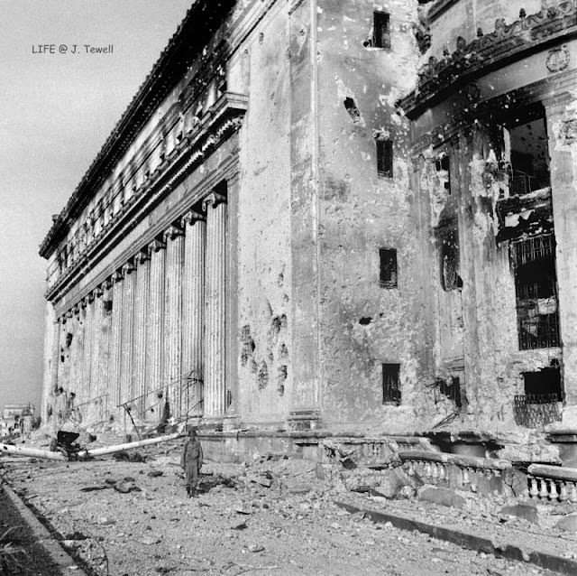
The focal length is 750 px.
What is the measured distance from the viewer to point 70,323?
168 ft

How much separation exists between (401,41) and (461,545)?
14.7 meters

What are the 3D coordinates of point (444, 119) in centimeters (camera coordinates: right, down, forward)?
(390, -419, 1867)

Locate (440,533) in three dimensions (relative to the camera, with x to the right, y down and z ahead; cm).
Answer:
(194, 312, 955)

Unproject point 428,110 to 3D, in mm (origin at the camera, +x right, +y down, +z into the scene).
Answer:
(3607, -4558, 19266)

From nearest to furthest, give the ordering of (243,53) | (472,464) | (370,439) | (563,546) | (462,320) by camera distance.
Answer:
(563,546)
(472,464)
(370,439)
(462,320)
(243,53)

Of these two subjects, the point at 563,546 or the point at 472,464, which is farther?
the point at 472,464

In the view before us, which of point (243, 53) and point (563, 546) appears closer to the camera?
point (563, 546)

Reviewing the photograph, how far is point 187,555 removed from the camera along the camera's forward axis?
8719 mm

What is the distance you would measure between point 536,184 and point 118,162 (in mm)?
25568

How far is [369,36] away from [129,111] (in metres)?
17.6

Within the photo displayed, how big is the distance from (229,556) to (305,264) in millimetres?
10453

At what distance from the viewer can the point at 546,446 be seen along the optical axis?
11.8 metres

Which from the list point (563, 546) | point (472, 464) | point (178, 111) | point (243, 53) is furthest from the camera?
point (178, 111)

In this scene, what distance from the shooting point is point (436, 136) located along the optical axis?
62.1 ft

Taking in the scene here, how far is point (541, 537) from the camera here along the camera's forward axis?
30.5 ft

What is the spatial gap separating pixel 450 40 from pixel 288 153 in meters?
4.99

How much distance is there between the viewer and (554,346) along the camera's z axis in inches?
622

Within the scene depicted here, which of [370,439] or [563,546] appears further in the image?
[370,439]

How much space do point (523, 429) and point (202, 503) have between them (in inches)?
271

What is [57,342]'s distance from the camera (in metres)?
54.6

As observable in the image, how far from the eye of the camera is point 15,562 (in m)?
7.37

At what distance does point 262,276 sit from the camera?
20.7m
